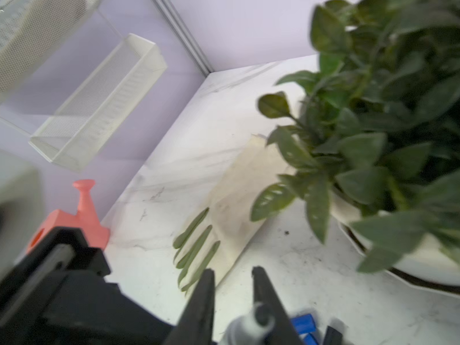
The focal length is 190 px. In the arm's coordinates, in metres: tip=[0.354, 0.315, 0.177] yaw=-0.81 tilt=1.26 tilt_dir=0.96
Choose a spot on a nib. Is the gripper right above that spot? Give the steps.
Nib: at (253, 324)
Going straight down, the gripper lands at: (311, 314)
Gap right in the image ≈ 0.020 m (measured in the arm's xy plane; from this camera angle, the point appears left of the landing spot)
Gap up in the image ≈ -0.019 m
Image right, in the arm's axes = (cos(yaw), sin(yaw)) = (cos(-0.81), sin(-0.81)) = (0.689, -0.724)
Image up, in the arm's axes = (-sin(yaw), cos(yaw)) = (0.724, 0.689)
Move = gap right * image right + gap up * image up = 0.020 * (0.689, -0.724) + (-0.019) * (0.724, 0.689) = (0.000, -0.028) m
Goal = tip + move = (0.354, 0.315) + (0.000, -0.028) = (0.354, 0.287) m
Length of the move = sqrt(0.000^2 + (-0.028)^2) = 0.028 m
Lined up (within 0.02 m)? 0.028 >= 0.02, so no
